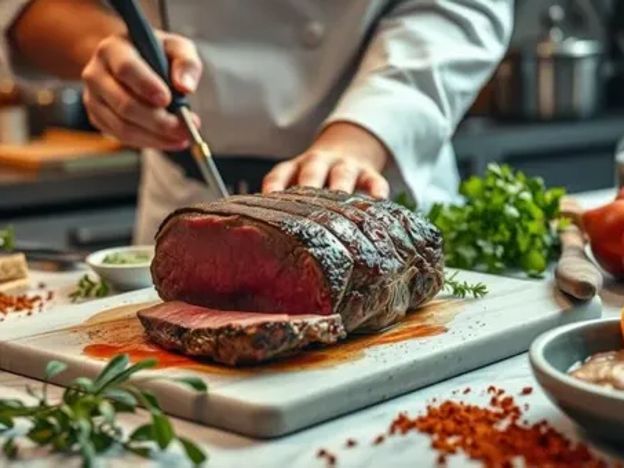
Which is farther from the spot the photo was taken from, the stainless steel pot seen at (551, 77) or the roast beef seen at (294, 260)? -> The stainless steel pot.
What is the Euclidean distance between the roast beef seen at (294, 260) and the stainless steel pot seen at (551, 77)? -> The distance is about 5.2 ft.
How wide is the roast beef seen at (294, 260) from the gripper's point of view? -> Looks like 0.4 ft.
For a two-finger grasp, how wide is the stainless steel pot seen at (551, 77)? -> About 0.6 ft, judging by the image.
